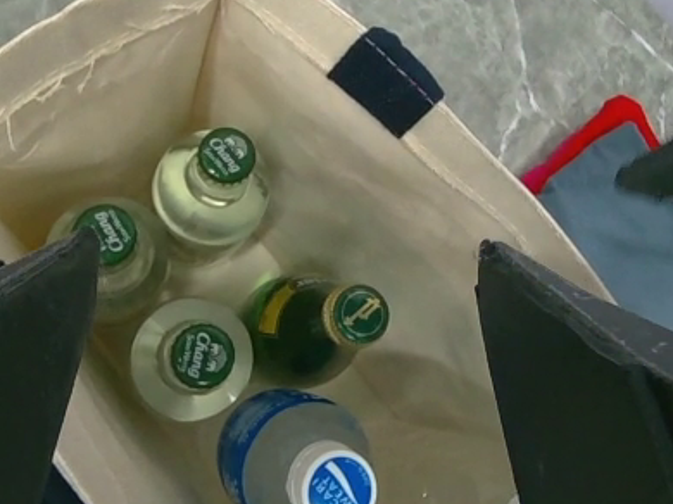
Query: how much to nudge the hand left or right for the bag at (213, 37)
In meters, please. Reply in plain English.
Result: 0.04 m left, more or less.
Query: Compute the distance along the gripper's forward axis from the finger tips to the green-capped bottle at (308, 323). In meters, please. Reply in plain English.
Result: Approx. 0.07 m.
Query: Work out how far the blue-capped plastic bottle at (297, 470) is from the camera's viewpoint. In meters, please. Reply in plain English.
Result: 0.26 m, roughly.
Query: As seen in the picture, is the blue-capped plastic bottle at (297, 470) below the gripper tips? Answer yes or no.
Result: Yes.
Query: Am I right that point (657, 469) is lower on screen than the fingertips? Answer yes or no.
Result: Yes.
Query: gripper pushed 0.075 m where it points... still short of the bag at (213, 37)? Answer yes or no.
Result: Yes
